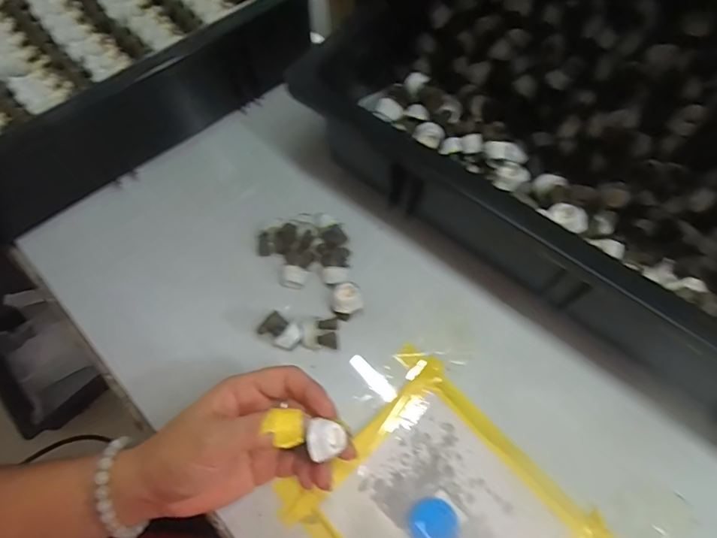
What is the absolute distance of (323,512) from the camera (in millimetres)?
293

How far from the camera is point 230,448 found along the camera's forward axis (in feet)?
0.824

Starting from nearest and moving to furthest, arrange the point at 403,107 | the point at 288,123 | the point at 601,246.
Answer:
1. the point at 601,246
2. the point at 403,107
3. the point at 288,123

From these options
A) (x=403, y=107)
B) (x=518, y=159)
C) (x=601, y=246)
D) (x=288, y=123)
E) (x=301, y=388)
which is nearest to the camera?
(x=301, y=388)

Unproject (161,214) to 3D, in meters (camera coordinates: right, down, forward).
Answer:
(-0.200, -0.055, 0.462)

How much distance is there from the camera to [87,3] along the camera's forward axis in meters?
0.417

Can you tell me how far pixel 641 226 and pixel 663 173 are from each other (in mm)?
43

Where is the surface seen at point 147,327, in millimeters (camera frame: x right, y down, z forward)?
(-251, 69, 541)

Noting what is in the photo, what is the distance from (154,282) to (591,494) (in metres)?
0.459

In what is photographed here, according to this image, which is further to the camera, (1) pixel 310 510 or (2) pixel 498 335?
(2) pixel 498 335

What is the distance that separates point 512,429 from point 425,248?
0.143m

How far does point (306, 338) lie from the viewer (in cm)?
32.6

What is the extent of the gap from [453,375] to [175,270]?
1.129 feet

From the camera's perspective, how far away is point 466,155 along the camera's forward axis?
0.345m

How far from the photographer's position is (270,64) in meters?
0.412

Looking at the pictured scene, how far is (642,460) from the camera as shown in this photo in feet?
1.018

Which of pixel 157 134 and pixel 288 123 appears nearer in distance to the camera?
pixel 157 134

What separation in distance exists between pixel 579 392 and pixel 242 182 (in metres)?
0.382

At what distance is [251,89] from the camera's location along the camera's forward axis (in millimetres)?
422

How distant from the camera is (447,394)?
1.039 ft

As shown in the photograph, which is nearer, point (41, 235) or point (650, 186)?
point (650, 186)

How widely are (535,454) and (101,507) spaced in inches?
10.72

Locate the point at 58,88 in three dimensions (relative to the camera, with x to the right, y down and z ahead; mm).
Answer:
(-241, -145, 364)
